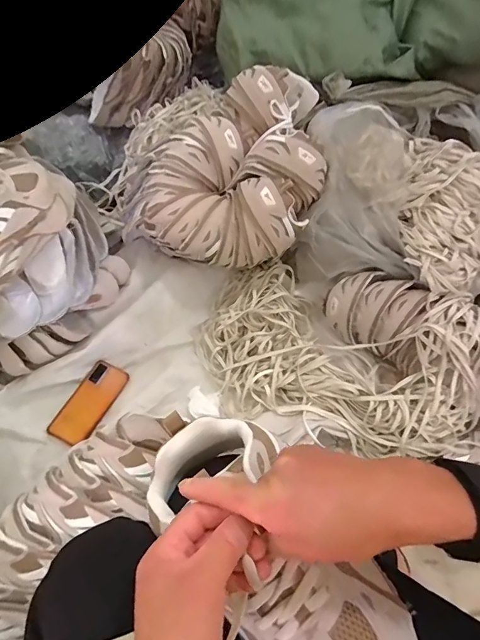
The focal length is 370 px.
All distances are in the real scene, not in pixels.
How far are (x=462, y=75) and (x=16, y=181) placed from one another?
1058mm

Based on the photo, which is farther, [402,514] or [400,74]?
[400,74]

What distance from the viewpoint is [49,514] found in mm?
511

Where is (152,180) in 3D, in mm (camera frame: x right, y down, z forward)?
(-175, -281, 753)

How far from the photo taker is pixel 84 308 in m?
0.829

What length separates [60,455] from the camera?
682 mm

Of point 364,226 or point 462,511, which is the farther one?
point 364,226

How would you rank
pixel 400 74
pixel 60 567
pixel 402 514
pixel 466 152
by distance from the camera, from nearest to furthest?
pixel 402 514
pixel 60 567
pixel 466 152
pixel 400 74

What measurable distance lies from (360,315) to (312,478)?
554 mm

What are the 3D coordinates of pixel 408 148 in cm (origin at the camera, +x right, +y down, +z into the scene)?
(32.5, -33.1, 72.1)

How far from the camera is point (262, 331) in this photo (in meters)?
0.745

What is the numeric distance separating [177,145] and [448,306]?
1.938ft

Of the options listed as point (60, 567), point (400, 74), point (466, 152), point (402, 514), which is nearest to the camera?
point (402, 514)

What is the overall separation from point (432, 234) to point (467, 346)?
202mm

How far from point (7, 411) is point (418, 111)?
113.2cm

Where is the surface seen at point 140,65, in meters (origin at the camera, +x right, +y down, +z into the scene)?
(-0.239, -0.609, 0.897)

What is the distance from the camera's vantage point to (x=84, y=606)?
28.2 centimetres

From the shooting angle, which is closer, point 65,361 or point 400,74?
point 65,361

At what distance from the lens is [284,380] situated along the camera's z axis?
728mm

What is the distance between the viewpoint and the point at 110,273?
81.6cm

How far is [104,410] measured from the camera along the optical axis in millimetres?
738

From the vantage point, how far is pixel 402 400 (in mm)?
680

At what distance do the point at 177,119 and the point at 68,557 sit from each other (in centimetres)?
92.6
